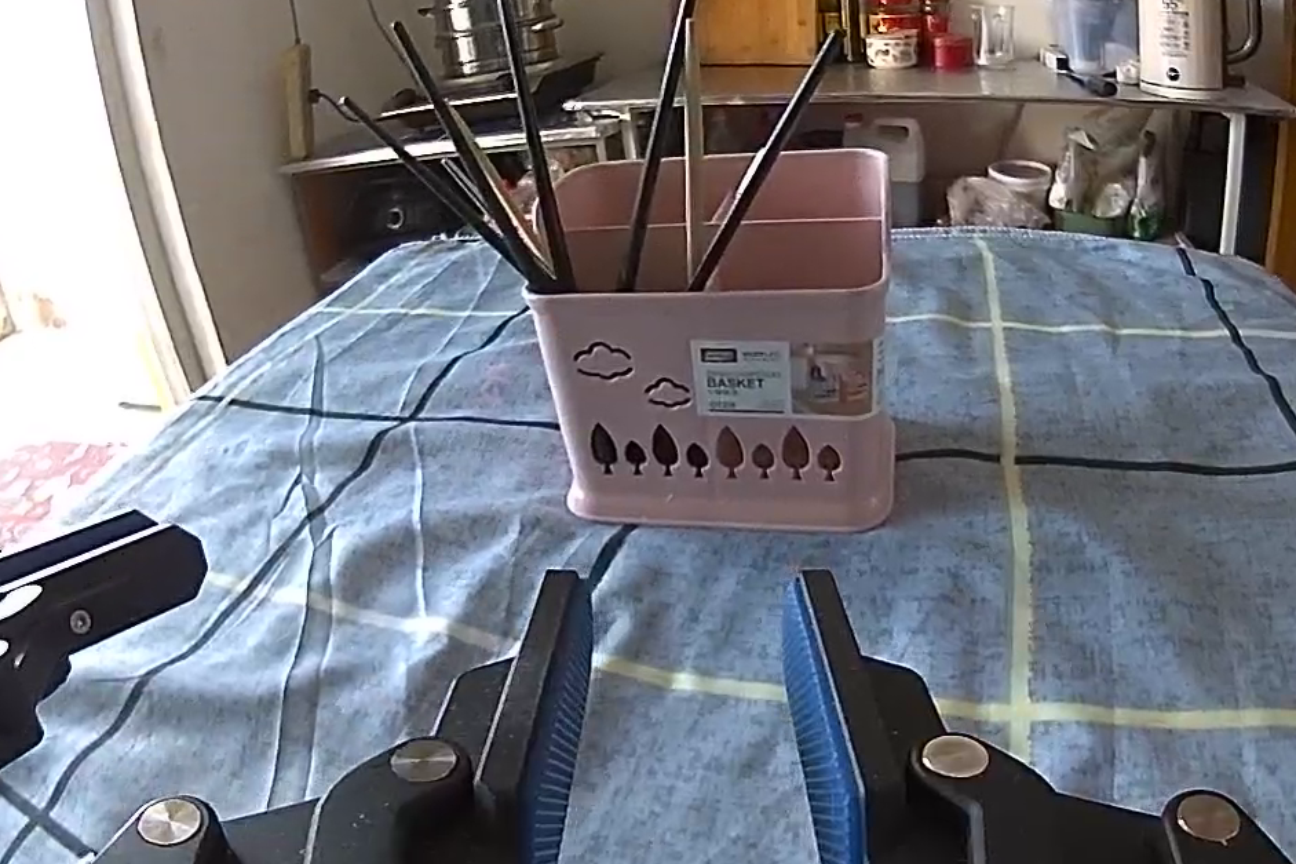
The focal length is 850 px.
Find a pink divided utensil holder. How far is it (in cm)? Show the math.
Pixel: (727, 408)
Edges: (541, 347), (881, 338)
Span in the image = √((881 - 541)² + (347 - 338)²) = 340 px
Real span ≈ 13.8 cm
Distance = focal length × real span / span in the image = 850 × 13.8 / 340 = 34.5 cm
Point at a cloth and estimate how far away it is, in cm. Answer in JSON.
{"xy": [1164, 564], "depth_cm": 29.3}
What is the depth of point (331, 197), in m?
1.646
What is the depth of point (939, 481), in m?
0.370
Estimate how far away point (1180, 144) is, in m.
1.400
